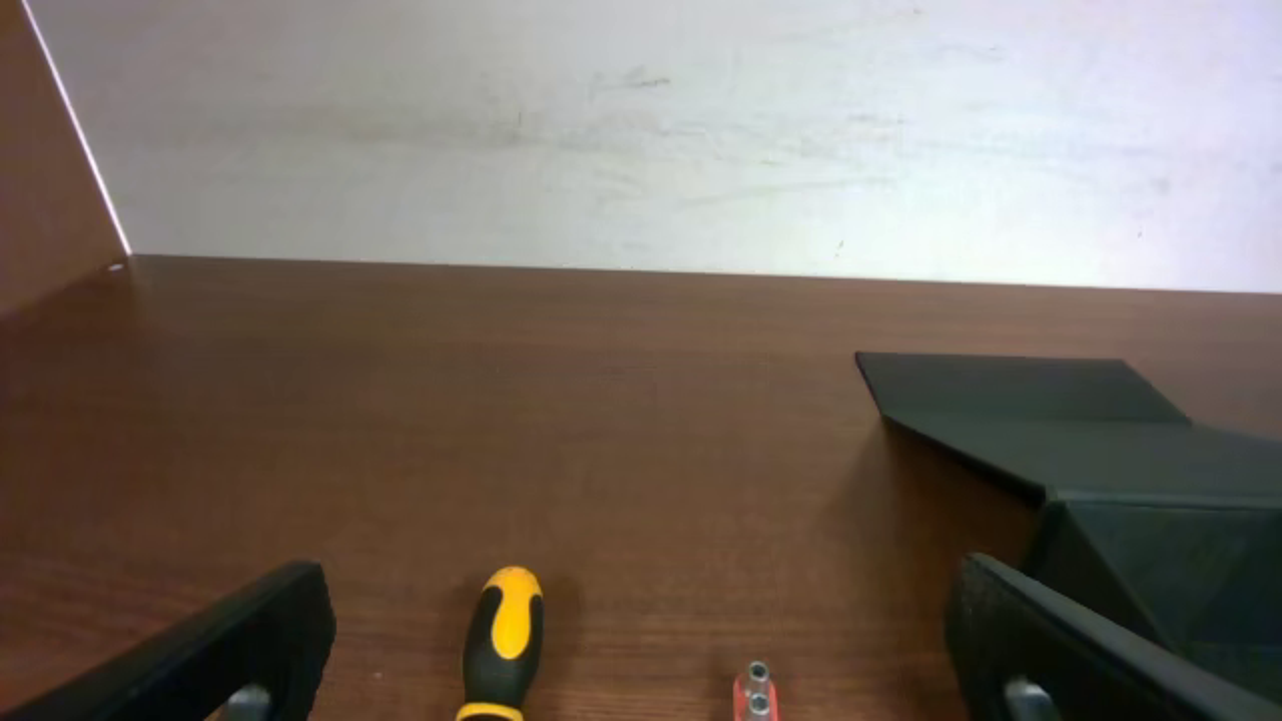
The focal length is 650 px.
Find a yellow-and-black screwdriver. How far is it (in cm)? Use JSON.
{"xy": [505, 631], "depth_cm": 24.8}
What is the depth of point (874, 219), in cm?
59.3
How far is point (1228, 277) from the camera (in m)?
0.606
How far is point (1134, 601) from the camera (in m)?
0.205
